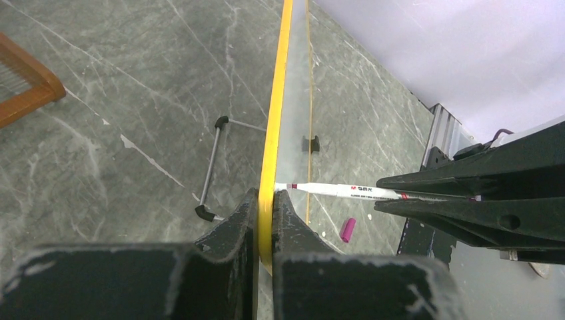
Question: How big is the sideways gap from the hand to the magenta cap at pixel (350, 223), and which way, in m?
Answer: right 0.114 m

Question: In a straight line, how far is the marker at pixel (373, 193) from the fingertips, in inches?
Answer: 3.6 in

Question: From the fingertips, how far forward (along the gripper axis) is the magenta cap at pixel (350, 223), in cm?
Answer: 13.4 cm

